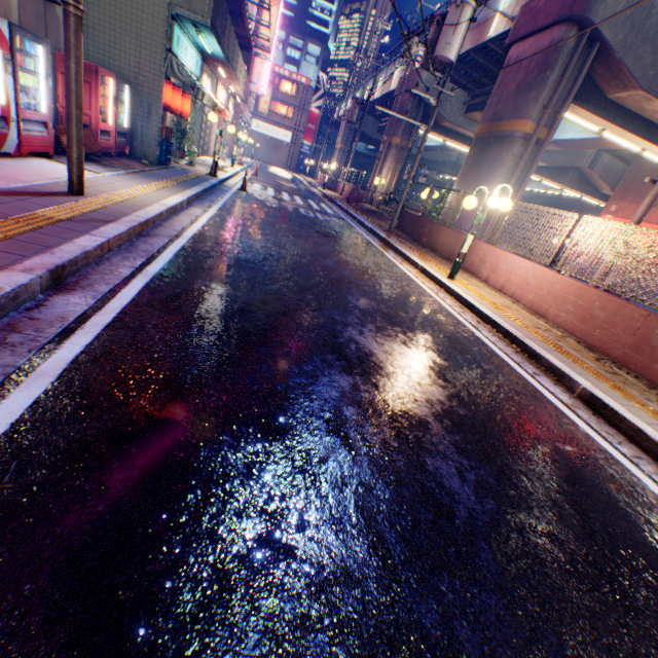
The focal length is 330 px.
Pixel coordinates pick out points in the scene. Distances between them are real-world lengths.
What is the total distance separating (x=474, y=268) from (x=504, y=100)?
790 cm

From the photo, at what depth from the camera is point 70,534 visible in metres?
1.42

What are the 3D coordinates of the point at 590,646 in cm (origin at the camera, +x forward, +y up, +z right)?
(166, -160, 132)

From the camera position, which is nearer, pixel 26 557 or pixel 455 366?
pixel 26 557

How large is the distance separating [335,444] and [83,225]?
4.17 m

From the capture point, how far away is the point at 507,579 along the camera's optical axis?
185 centimetres

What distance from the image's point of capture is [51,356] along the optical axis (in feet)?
7.57

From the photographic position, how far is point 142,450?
73.8 inches

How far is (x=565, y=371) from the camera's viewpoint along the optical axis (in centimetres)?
473

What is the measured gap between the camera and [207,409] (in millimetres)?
2301

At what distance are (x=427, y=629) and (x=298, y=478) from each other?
939 mm

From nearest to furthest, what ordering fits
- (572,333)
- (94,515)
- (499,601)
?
(94,515) → (499,601) → (572,333)

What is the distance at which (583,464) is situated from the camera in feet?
10.2

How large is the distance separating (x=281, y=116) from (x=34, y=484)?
196 feet

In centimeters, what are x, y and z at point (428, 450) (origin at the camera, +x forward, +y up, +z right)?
(262, -97, 79)

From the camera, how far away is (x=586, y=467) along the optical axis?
309 centimetres

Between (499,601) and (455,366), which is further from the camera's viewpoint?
(455,366)

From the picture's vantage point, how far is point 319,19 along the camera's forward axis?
67.0 metres

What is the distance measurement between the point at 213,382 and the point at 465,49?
923 inches

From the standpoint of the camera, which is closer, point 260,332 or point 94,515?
point 94,515

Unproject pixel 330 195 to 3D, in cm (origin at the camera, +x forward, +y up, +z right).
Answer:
(2544, 1029, 12)

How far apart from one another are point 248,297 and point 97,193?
3.79 metres

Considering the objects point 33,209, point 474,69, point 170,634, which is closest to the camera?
point 170,634
